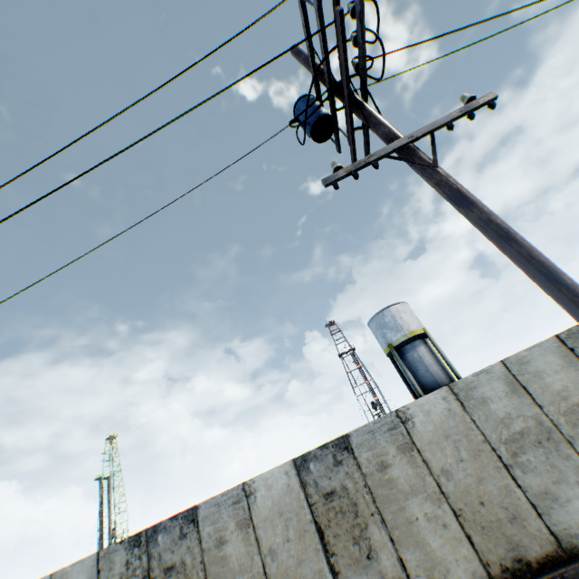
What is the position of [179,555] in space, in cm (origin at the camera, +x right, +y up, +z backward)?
(-230, -555, -605)

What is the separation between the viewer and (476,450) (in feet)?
18.1

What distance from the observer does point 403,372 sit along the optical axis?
24.4 m

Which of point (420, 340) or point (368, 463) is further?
point (420, 340)

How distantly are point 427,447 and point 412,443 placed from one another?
10.4 inches

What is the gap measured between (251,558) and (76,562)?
4.24 metres

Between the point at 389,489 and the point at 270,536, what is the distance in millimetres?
2552

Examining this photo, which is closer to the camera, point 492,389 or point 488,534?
point 488,534

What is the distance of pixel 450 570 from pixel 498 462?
1.98m

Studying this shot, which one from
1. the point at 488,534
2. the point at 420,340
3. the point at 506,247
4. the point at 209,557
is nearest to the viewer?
the point at 506,247

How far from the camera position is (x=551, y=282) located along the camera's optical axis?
97.3 inches

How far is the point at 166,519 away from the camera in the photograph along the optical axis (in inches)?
253

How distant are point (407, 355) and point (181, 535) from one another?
21.2 metres

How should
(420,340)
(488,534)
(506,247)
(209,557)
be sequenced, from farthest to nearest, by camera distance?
(420,340) → (209,557) → (488,534) → (506,247)

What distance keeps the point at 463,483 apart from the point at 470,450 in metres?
0.59

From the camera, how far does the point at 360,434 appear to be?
243 inches

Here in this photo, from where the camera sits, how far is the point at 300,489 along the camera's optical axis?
6000 millimetres

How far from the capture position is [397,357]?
77.6ft

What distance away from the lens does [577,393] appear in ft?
18.0

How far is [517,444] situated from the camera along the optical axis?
17.7ft

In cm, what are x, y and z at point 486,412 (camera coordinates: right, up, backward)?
(391, -243, -575)

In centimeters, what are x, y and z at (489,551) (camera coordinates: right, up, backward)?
(336, -439, -486)

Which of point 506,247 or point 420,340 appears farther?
point 420,340
